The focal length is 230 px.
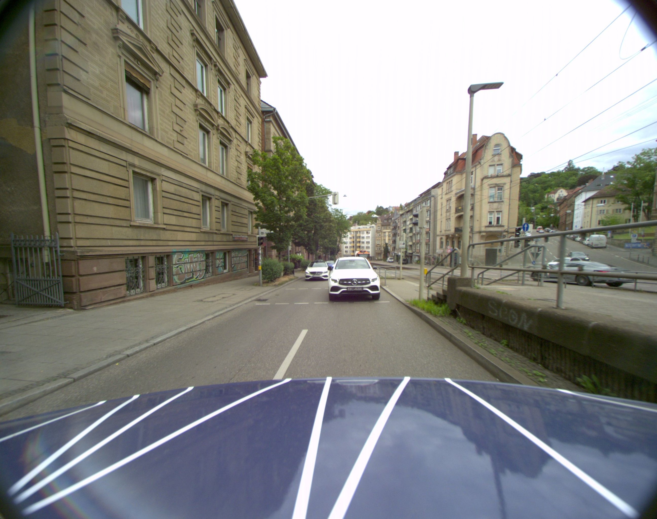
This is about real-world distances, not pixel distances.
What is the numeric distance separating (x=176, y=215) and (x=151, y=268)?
2627 mm

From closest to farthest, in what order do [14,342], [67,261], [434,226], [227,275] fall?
[14,342] < [67,261] < [227,275] < [434,226]

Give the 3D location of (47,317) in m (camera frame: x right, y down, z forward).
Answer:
(-7.51, 1.47, 6.13)

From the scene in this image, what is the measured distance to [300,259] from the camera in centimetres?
3393

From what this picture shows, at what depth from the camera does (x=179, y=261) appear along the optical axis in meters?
10.3

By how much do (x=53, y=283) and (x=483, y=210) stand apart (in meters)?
43.7

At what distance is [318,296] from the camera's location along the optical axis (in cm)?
1055

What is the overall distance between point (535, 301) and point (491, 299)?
73cm

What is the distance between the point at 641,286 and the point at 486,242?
1070 inches

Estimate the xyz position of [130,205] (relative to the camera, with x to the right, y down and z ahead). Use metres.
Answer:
(-6.91, -1.97, 8.01)

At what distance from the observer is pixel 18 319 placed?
5959 mm

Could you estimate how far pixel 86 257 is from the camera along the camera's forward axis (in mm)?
6501

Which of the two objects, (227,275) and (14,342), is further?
(227,275)

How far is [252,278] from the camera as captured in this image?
1788 cm

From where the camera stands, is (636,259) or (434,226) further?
(434,226)

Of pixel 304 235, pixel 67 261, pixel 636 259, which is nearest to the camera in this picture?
pixel 67 261

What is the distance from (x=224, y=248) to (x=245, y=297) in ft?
17.6

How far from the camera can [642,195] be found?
2203 inches

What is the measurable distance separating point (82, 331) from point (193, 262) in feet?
20.2

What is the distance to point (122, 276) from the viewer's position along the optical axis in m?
7.64

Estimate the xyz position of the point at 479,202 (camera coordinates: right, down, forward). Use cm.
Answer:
(2364, -939, 3646)

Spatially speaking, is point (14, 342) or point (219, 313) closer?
point (14, 342)

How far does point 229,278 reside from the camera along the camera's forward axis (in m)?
14.6
